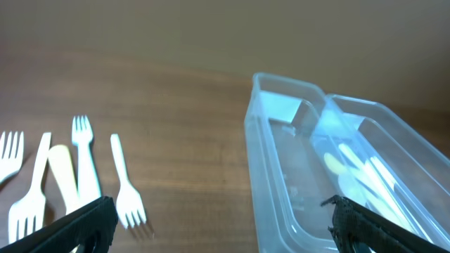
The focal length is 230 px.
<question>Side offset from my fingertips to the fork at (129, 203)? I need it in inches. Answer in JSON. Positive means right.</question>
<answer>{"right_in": -4.3}</answer>
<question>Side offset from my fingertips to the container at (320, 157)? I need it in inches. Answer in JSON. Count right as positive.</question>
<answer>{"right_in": 6.8}</answer>
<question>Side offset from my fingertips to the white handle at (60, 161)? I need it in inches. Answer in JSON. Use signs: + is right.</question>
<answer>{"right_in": -8.1}</answer>
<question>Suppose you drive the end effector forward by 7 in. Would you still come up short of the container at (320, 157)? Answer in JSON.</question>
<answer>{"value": true}</answer>
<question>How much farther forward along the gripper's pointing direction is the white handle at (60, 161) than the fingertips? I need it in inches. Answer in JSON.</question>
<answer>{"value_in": 6.4}</answer>
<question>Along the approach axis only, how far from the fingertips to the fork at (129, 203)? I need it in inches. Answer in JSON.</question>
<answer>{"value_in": 4.9}</answer>
